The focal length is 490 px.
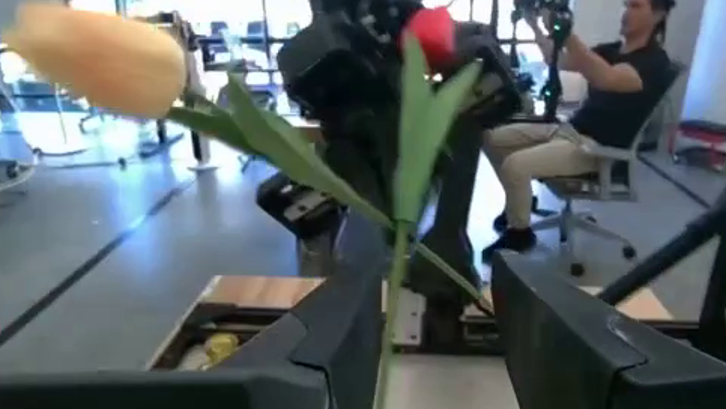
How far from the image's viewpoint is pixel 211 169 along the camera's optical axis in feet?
13.395

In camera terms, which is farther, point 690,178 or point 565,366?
point 690,178

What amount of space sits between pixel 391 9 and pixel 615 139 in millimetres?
2256

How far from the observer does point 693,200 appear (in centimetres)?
344.9

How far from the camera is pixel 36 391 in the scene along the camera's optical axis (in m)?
0.037

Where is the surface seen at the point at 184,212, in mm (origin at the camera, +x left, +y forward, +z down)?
(1173, 3274, 52)

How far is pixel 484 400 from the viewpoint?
61.0 cm

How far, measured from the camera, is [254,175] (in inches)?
154.67

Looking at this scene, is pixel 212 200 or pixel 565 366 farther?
pixel 212 200

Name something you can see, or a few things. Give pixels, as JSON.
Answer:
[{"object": "held tulip", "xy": [102, 57]}]

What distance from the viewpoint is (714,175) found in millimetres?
3990

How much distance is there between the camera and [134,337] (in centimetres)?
206.9

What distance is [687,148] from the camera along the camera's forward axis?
4.434m

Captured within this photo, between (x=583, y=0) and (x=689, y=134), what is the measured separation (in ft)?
5.332

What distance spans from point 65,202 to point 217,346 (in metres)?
3.465

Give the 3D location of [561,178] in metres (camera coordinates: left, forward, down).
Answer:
(-1.079, 2.586, -0.143)

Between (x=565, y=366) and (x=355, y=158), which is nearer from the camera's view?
(x=565, y=366)

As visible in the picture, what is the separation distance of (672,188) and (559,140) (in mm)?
1836
